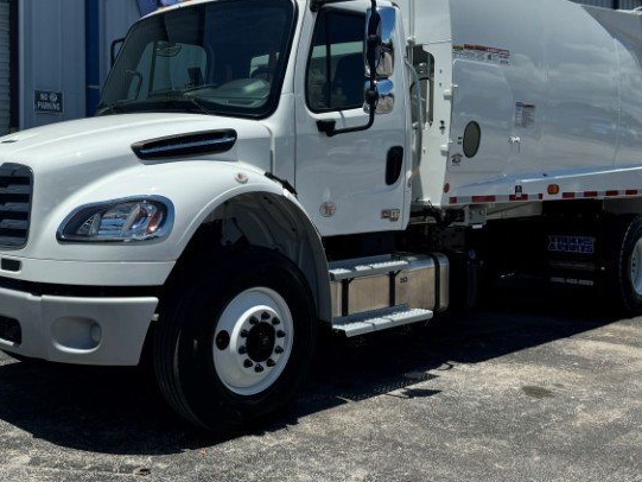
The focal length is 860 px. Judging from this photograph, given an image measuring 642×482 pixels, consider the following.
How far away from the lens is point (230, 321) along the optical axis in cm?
491

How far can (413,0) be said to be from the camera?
6.72 metres

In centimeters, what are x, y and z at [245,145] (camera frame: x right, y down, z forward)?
(-46, -57, 514)

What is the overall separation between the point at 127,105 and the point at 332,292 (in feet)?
6.30

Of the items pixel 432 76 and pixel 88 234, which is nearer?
pixel 88 234

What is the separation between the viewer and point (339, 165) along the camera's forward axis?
5794 millimetres

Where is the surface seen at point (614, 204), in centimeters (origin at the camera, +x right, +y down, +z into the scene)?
(324, -40, 953)

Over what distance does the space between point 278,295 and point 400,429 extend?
3.51 ft

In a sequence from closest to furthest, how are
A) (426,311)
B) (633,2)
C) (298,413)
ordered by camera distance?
(298,413)
(426,311)
(633,2)

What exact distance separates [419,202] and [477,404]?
5.69 feet

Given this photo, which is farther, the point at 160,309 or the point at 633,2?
the point at 633,2

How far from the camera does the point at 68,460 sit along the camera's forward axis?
4.58 meters

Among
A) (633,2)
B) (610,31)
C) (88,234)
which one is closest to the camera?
(88,234)

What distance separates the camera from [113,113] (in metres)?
6.01

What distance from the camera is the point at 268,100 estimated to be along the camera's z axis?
5.36 m

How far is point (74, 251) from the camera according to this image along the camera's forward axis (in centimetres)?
448

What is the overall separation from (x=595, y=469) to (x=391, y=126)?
8.90ft

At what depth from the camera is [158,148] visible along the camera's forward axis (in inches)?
190

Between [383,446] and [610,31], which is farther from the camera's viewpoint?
[610,31]

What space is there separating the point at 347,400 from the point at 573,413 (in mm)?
1448

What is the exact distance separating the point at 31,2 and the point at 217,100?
5.46 m

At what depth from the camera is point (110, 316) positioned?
177 inches

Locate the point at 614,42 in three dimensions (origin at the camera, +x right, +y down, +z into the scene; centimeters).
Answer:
(306, -208, 891)
